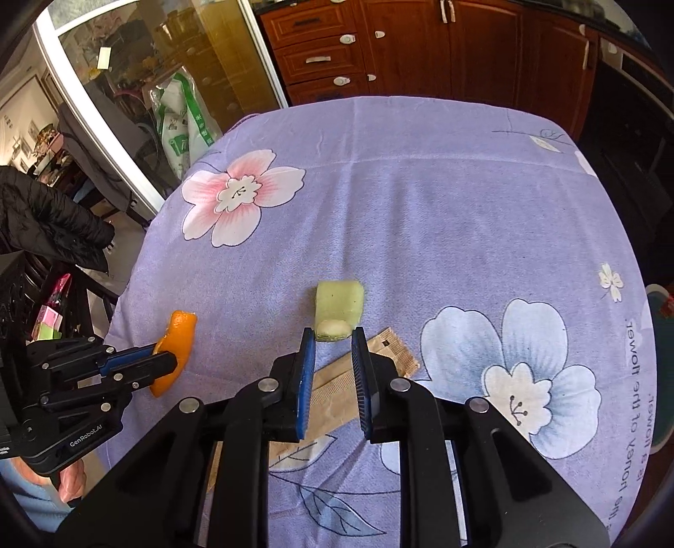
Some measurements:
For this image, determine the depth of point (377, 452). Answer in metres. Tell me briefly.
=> The picture puts point (377, 452) at a depth of 0.124 m.
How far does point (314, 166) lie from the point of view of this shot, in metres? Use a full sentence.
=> From where the picture was taken, point (314, 166) is about 0.276 m away.
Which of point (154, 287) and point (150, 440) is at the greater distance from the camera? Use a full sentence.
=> Comparing how far point (154, 287) and point (150, 440) are from the camera, the farther is point (154, 287).
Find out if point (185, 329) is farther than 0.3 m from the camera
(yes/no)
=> No
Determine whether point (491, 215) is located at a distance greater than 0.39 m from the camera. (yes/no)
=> No
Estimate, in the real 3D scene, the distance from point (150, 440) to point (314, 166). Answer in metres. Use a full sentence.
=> A straight line from point (150, 440) to point (314, 166) would be 0.285 m long.
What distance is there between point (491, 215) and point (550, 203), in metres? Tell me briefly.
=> distance from point (491, 215) to point (550, 203) is roughly 0.080 m
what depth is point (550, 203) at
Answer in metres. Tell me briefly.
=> Looking through the camera, point (550, 203) is about 0.184 m away.
